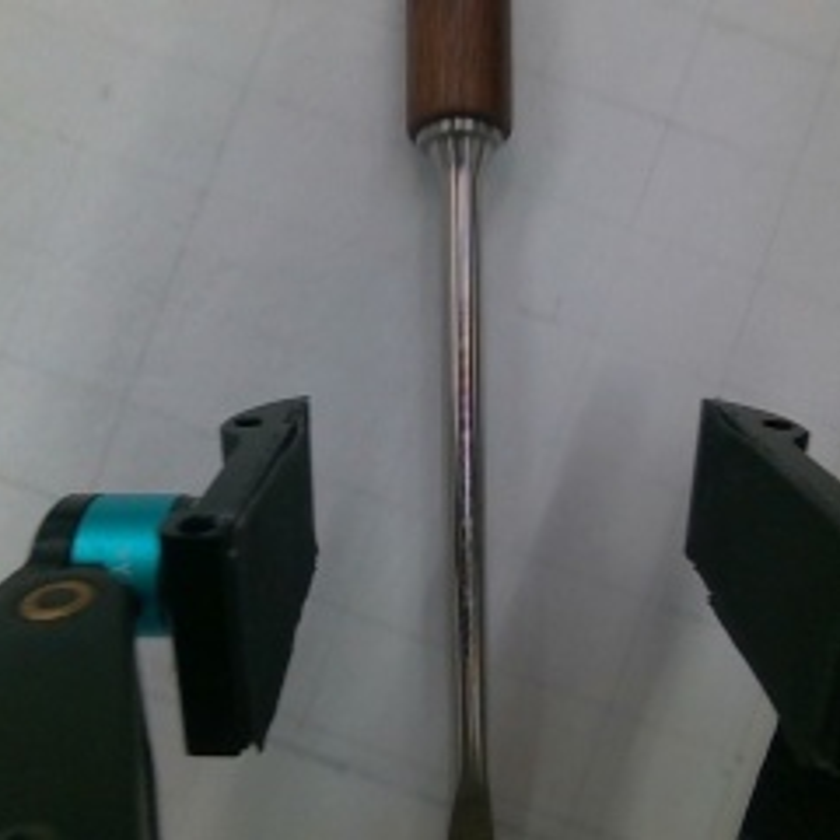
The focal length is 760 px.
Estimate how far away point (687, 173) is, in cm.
13.2
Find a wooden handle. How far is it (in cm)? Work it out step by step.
Pixel: (460, 78)
Opposite edges: (407, 68), (509, 68)
Size in pixels = 509 - 407 = 102 px
Actual size ≈ 1.6 cm
Depth = focal length × actual size / size in pixels = 760 × 1.6 / 102 = 11.9 cm
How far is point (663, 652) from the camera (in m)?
0.128
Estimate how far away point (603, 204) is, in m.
0.132
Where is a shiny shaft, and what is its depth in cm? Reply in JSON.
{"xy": [460, 141], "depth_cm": 12.2}
